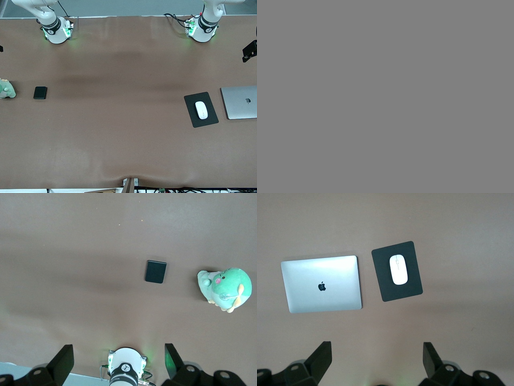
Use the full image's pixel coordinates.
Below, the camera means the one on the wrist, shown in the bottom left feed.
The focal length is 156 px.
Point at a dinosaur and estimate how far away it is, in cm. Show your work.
Position in the image: (224, 290)
Edges: (223, 270), (227, 312)
Apparent span = √((227 - 223)² + (312 - 270)²) = 42 px
Actual span ≈ 12.9 cm
Distance from the camera = focal length × actual span / apparent span = 156 × 12.9 / 42 = 47.9 cm
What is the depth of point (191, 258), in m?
0.59
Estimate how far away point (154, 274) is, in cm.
61.4
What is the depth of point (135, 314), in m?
0.69
